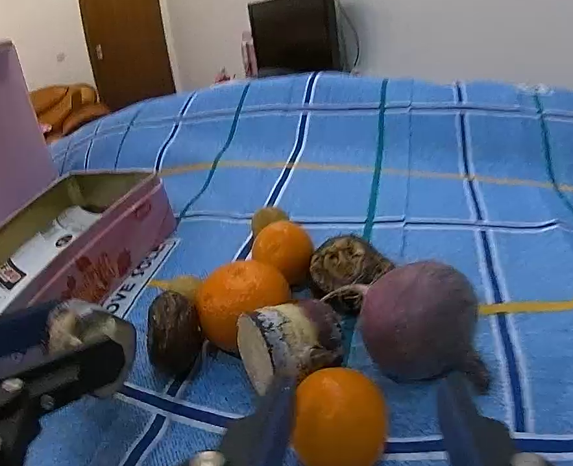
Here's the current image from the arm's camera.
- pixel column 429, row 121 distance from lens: 33.8 cm
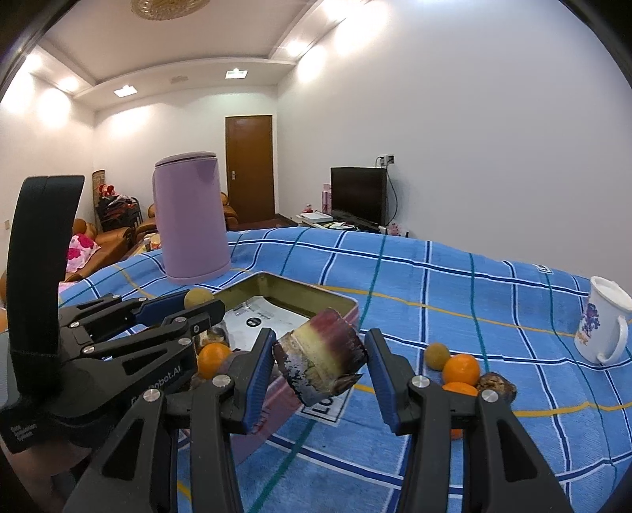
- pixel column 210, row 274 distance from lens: 40.8 cm
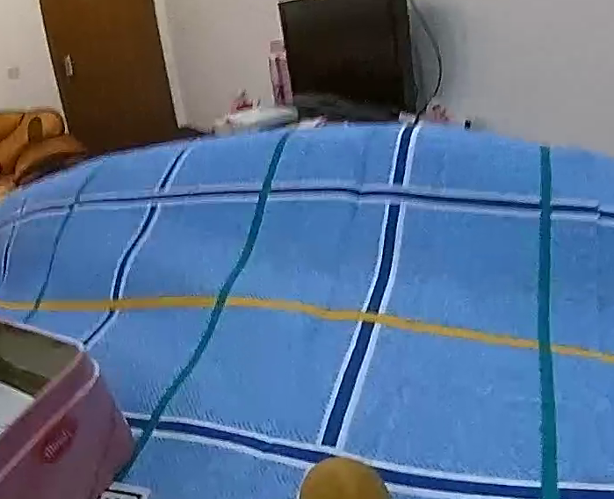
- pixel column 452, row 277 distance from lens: 25.2 cm
